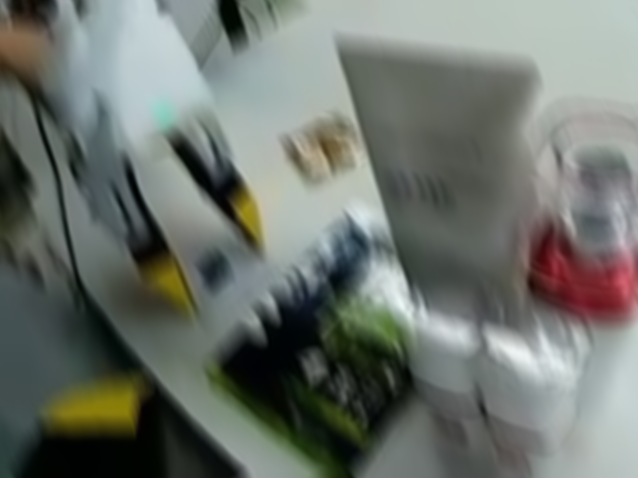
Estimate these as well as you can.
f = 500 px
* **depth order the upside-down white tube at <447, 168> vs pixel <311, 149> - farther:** pixel <311, 149>
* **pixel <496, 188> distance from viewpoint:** 13 cm
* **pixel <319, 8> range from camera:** 68 cm
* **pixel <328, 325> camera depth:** 30 cm
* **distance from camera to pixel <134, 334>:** 34 cm
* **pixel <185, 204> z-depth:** 43 cm
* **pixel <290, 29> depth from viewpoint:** 64 cm
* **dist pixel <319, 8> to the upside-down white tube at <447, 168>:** 63 cm
